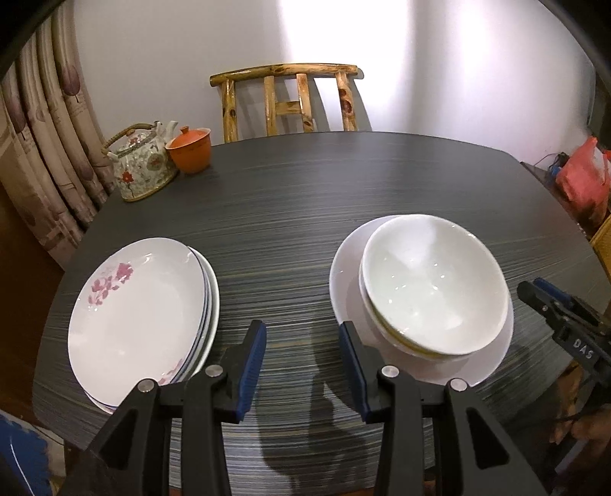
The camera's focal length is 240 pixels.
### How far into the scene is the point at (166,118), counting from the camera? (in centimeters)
About 55cm from the camera.

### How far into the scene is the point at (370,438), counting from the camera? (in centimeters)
About 14cm from the camera.

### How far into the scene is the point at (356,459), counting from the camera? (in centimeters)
About 13cm from the camera.

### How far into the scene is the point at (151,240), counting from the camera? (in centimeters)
About 21cm from the camera.

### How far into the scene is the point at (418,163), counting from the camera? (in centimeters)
About 37cm from the camera.

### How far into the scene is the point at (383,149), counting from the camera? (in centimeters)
About 41cm from the camera.

